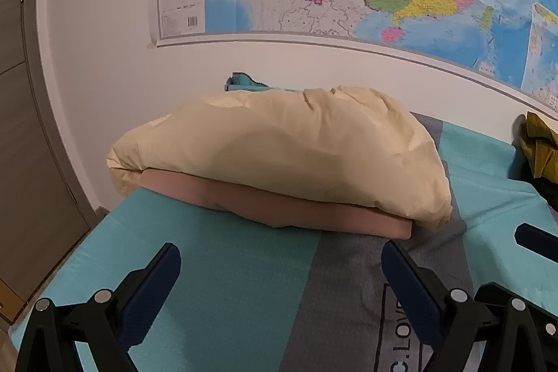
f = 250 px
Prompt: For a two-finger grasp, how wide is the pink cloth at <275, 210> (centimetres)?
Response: roughly 3.1 centimetres

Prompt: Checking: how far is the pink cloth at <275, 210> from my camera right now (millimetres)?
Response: roughly 226 millimetres

